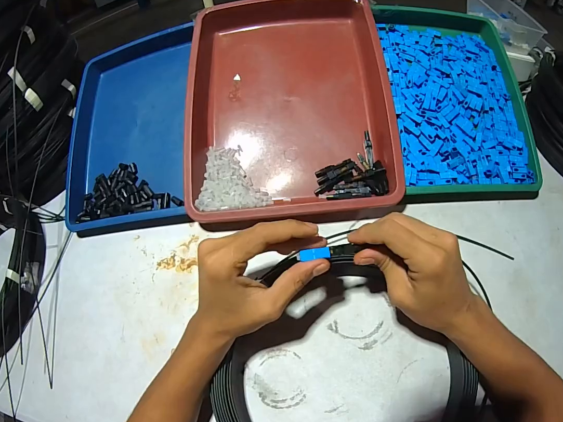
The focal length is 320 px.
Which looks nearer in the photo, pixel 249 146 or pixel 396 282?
pixel 396 282

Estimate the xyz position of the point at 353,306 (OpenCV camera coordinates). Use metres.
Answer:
(0.079, 0.104, 0.334)

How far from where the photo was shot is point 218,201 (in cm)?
40.1

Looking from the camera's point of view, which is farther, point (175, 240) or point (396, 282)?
point (175, 240)

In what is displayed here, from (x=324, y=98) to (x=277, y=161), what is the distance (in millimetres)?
117

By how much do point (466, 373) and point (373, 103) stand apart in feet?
1.152

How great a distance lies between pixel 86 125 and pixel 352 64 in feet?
1.459

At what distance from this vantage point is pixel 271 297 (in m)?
0.245

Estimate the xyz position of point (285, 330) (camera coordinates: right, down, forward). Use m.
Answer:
(0.003, 0.129, 0.330)

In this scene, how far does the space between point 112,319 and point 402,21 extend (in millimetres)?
614

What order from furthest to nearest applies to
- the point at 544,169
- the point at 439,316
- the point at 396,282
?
the point at 544,169 → the point at 396,282 → the point at 439,316

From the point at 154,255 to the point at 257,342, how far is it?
0.598ft

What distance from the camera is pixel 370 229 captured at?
0.242 metres

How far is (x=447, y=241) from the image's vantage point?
0.721 ft

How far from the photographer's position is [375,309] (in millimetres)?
328

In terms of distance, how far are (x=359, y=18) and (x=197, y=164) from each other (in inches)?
12.76

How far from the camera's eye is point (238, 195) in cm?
41.0

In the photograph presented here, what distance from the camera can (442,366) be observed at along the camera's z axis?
27.8cm

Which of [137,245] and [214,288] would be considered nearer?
[214,288]

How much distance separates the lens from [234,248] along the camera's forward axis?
231 mm

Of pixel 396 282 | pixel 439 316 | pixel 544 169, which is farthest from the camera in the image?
pixel 544 169

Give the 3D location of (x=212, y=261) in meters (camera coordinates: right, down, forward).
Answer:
(-0.051, 0.036, 0.229)

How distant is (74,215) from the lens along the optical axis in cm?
42.8
